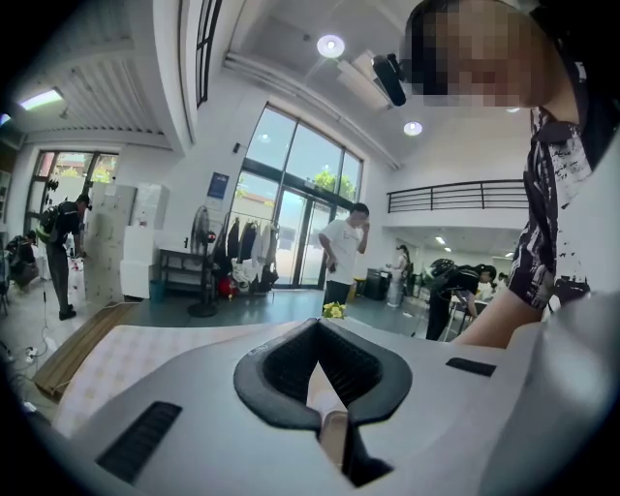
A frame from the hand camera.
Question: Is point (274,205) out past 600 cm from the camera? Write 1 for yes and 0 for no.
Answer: 0

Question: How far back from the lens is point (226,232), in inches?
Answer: 98.5 in

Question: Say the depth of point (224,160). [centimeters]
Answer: 233.1 cm

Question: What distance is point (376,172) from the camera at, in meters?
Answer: 4.753 m

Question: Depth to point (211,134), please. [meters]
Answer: 2.088 m

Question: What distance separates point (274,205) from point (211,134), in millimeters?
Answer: 2031 mm

